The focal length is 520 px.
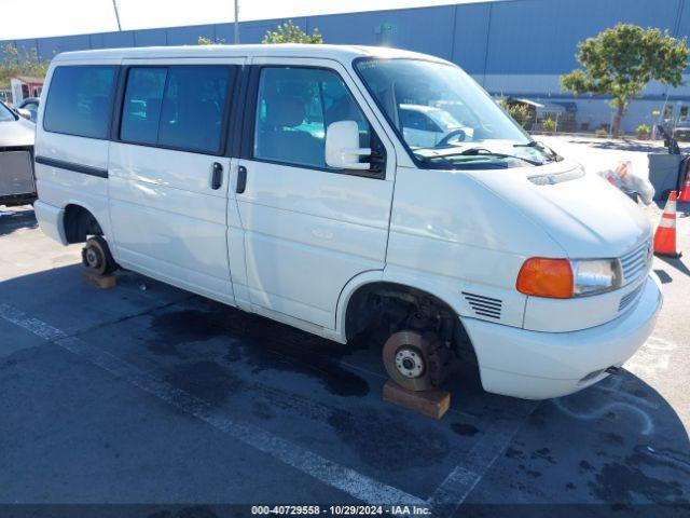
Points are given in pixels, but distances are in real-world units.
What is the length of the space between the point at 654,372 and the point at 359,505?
8.78 feet

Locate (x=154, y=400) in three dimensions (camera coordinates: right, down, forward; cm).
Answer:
(-125, 93, 342)

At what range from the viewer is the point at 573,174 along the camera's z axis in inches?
131

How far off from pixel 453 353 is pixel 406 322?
0.37m

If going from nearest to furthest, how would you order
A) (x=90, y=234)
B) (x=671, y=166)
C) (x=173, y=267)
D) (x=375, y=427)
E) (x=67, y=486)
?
(x=67, y=486) < (x=375, y=427) < (x=173, y=267) < (x=90, y=234) < (x=671, y=166)

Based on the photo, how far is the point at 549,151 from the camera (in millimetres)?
3705

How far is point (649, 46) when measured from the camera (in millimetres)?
30094

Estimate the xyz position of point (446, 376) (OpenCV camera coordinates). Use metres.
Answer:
(0.71, 0.82, 3.64)

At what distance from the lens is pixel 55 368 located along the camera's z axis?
12.4ft

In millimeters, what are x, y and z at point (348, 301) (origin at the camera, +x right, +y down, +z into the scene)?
(24, 276, 3381)

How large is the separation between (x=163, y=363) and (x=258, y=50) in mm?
2371

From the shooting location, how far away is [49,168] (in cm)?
527

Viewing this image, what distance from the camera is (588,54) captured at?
106ft

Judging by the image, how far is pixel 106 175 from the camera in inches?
181

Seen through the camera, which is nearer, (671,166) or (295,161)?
(295,161)

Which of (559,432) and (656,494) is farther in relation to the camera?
(559,432)

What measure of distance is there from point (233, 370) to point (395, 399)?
4.00 feet

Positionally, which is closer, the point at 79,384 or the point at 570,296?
the point at 570,296

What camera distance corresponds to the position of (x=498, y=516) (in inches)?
99.7

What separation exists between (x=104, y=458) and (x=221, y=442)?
24.8 inches

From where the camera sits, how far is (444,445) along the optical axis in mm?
3066

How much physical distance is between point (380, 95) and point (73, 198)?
343cm

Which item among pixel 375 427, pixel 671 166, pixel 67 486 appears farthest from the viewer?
pixel 671 166
